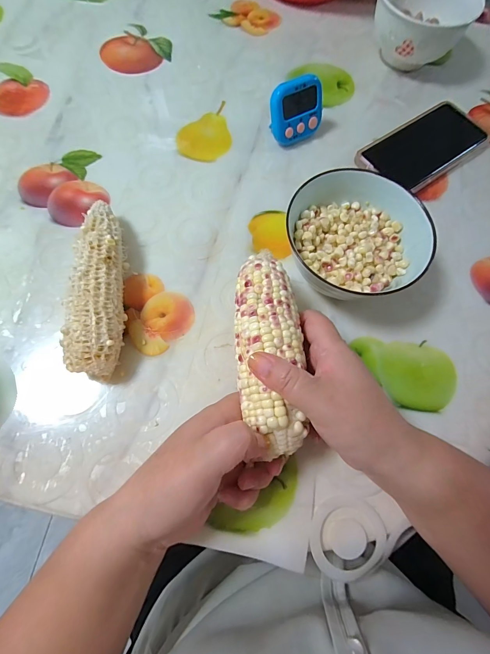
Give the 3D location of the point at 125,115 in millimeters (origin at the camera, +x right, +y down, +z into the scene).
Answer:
(-147, -259, 379)

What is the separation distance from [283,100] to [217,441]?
0.35 metres

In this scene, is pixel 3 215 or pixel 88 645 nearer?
pixel 88 645

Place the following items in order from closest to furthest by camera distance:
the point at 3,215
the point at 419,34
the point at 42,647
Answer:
1. the point at 42,647
2. the point at 3,215
3. the point at 419,34

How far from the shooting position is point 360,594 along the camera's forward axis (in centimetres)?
25.0

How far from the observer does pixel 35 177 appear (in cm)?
34.3

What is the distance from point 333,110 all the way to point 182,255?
0.914 ft

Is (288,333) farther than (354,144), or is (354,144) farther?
(354,144)

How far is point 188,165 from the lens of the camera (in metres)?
0.36

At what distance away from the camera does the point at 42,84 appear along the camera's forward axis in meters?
0.39

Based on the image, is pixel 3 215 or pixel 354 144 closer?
pixel 3 215

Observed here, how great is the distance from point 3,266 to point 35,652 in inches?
11.95

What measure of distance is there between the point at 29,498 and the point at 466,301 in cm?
43.0

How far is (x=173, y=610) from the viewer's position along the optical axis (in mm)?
318

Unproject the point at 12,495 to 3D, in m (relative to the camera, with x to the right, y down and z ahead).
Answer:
(-0.181, 0.131, 0.241)

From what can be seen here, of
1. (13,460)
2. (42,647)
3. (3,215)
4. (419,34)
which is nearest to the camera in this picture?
(42,647)

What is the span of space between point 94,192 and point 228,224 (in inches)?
6.01

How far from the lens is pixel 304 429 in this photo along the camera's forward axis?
212mm

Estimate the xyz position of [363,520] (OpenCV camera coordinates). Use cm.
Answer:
(9.4, 15.3, 24.5)

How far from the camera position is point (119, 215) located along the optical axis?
32.7 cm

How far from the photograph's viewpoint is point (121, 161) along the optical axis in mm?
356

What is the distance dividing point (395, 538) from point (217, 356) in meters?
0.20

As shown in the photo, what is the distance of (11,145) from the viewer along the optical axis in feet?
1.17
